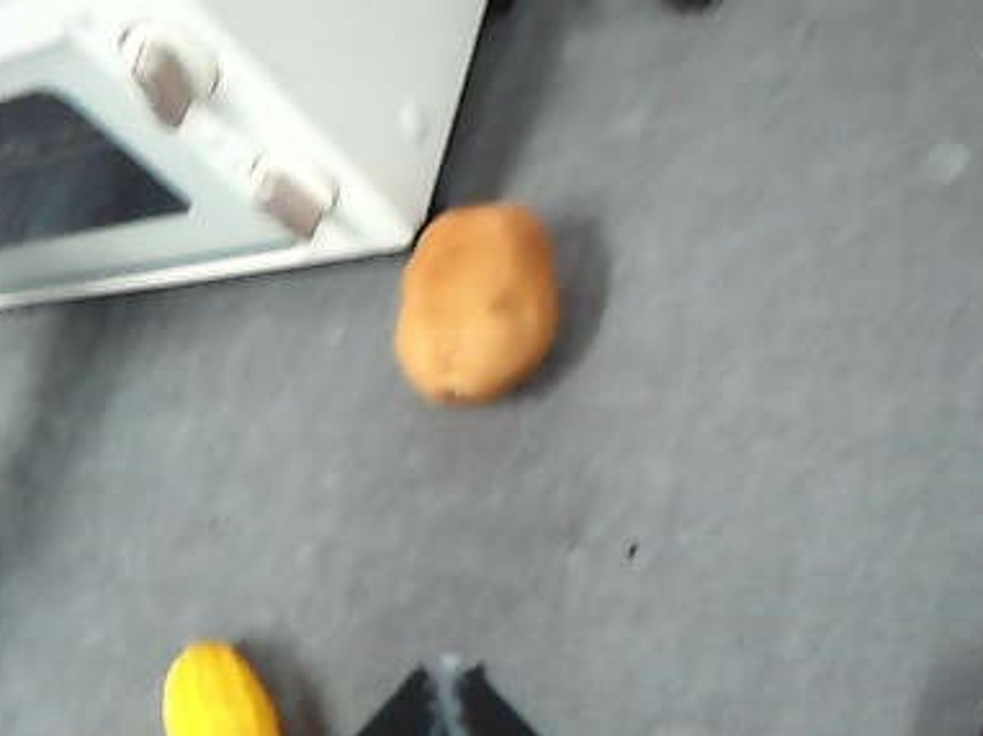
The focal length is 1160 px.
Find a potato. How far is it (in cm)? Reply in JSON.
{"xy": [479, 302], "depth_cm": 44.1}
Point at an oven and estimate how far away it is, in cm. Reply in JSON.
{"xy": [104, 50], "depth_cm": 43.4}
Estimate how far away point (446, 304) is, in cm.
44.6
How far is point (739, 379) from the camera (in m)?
0.428
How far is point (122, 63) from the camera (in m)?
0.438
